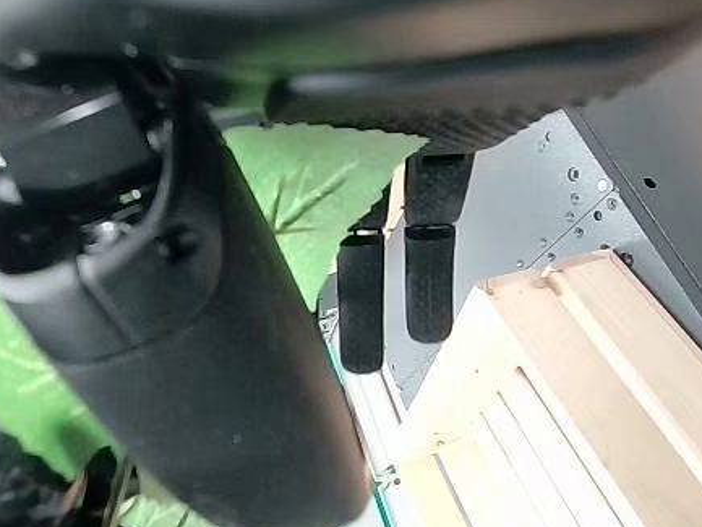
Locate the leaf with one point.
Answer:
[297, 192]

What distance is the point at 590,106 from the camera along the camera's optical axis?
1.617 feet

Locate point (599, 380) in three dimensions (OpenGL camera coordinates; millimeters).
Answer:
(181, -87, -379)

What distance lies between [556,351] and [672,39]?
0.369 m

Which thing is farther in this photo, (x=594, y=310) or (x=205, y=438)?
(x=594, y=310)

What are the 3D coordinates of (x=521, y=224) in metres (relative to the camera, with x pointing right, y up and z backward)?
(0.181, 0.041, -0.560)

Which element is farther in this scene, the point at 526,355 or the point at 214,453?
the point at 526,355

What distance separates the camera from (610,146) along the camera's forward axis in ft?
1.552

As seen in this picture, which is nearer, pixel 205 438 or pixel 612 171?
pixel 205 438

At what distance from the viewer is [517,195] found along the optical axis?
1.830ft

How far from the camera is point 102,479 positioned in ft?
0.291

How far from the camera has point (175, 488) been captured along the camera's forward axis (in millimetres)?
65

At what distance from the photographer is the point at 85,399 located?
56mm

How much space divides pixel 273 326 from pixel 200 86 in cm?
2.9

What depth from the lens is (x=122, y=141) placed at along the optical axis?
49 mm

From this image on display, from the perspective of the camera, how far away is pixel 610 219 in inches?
18.02

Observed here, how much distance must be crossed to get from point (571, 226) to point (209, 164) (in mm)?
497

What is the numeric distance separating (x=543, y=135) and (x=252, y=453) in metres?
0.509
